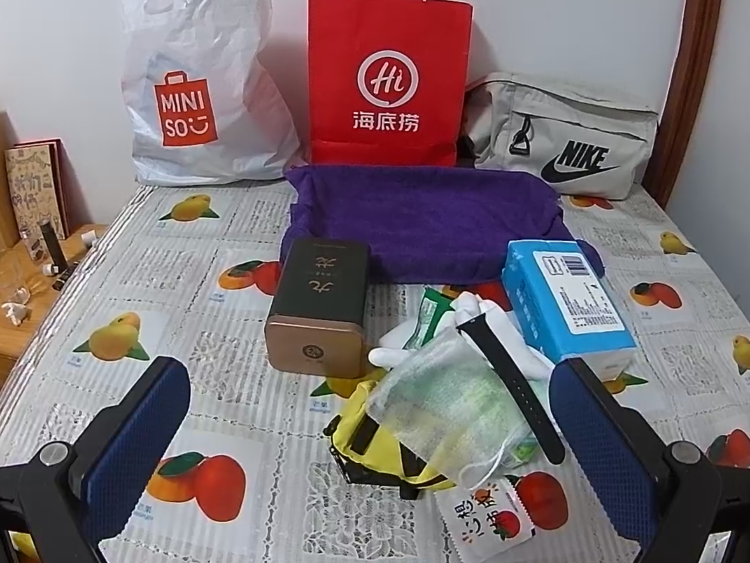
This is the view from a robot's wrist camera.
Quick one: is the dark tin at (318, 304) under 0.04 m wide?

No.

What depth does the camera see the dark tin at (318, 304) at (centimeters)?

Around 35.0 cm.

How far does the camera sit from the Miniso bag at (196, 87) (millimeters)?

Around 493 mm.

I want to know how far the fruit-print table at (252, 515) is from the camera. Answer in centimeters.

Around 25.2 cm.

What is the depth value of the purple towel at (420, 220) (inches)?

Around 22.3 in.

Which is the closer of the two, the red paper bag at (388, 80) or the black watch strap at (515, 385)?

The black watch strap.

